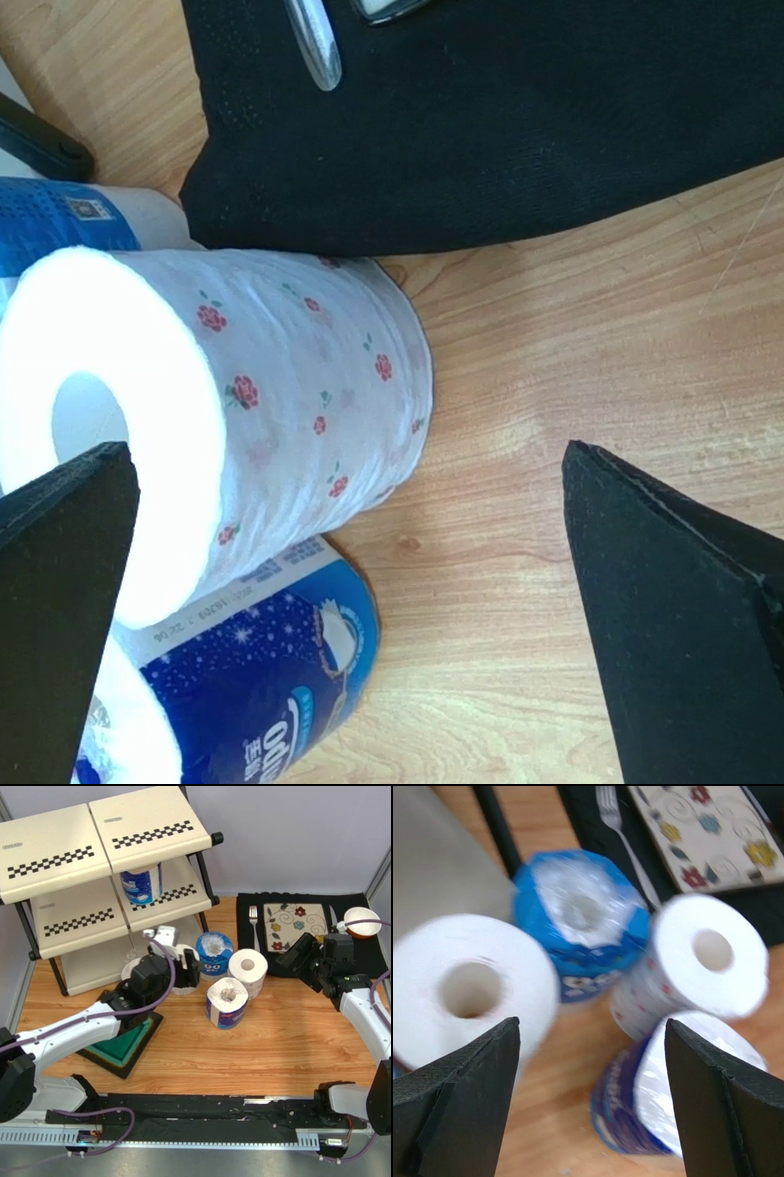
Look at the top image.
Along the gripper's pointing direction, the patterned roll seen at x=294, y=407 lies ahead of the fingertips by 2.0 in.
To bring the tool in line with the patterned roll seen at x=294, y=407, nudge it left.
